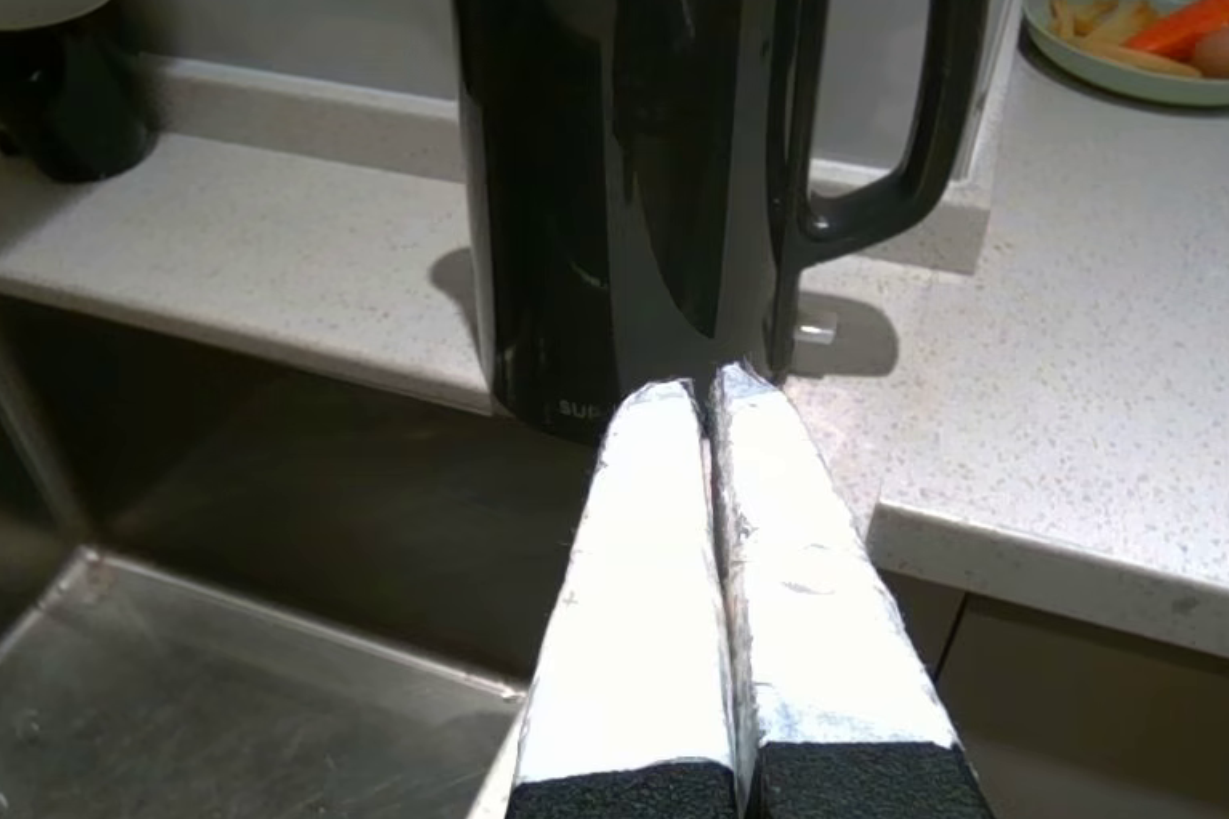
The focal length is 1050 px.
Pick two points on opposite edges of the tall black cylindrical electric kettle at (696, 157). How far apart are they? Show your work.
True span ≈ 18.2 cm
Edges: (467, 157), (955, 157)
Span in the image = 955 - 467 = 488 px
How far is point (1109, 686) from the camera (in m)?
0.476
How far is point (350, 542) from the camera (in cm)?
59.0
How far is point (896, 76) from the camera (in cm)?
49.3
